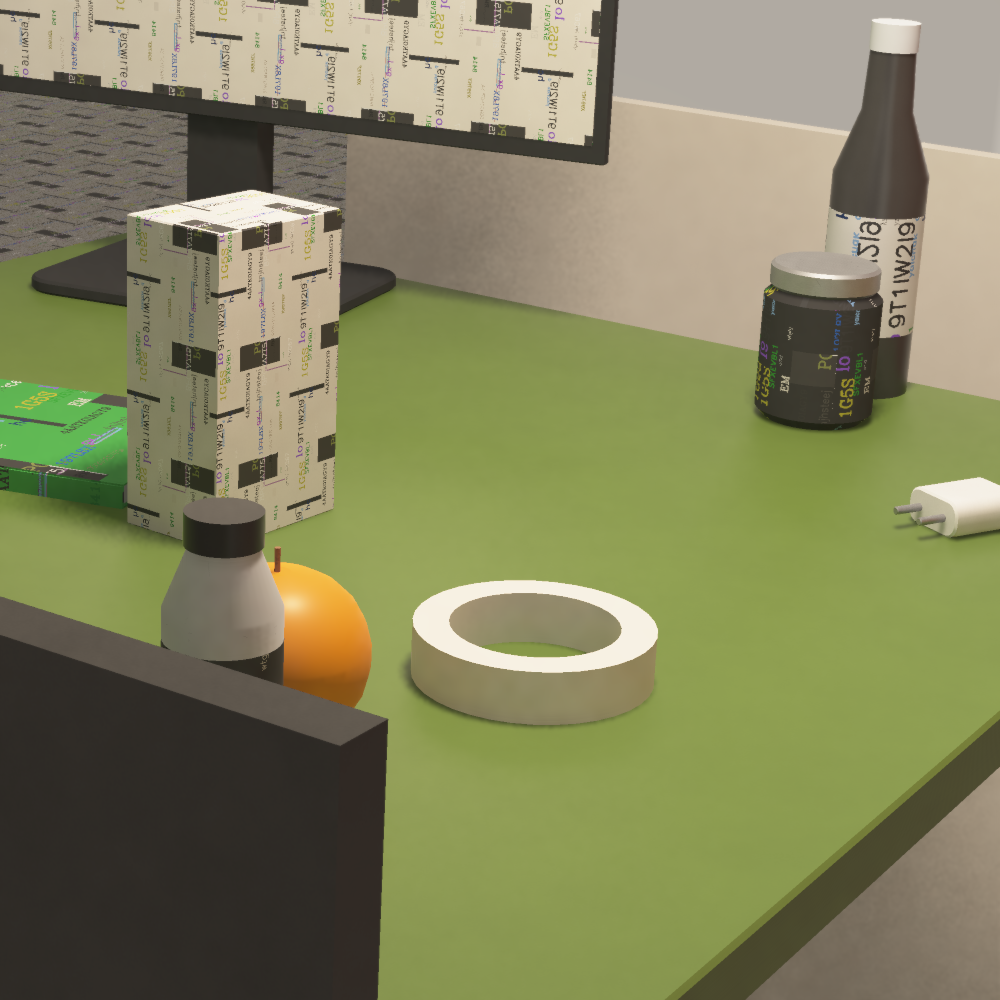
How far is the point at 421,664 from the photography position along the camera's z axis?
1.03 meters

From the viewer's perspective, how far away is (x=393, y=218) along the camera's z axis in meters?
2.08

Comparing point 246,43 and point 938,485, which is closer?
point 938,485

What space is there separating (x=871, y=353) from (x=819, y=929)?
587mm

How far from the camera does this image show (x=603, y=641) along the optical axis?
107.2cm

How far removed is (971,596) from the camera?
1.18m

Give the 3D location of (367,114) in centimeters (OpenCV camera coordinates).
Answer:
(-8.9, -25.9, 160.4)

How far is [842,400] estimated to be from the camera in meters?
1.42

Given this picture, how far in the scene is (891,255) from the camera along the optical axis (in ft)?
4.83

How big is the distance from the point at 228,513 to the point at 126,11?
2.855 feet

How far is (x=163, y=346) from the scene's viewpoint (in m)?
1.17

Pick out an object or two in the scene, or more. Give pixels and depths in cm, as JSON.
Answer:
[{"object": "jar", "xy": [819, 340], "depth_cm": 140.7}, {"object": "bottle", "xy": [885, 193], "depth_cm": 145.9}]

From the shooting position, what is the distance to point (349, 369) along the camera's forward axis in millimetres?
1506

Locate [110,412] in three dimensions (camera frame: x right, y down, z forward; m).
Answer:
(-0.220, -0.050, 1.349)

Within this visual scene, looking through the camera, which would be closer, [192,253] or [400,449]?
[192,253]

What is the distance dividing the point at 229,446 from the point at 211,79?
1.780ft

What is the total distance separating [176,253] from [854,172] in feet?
1.62

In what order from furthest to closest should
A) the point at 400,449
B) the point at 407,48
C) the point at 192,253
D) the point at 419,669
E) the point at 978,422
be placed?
the point at 407,48
the point at 978,422
the point at 400,449
the point at 192,253
the point at 419,669
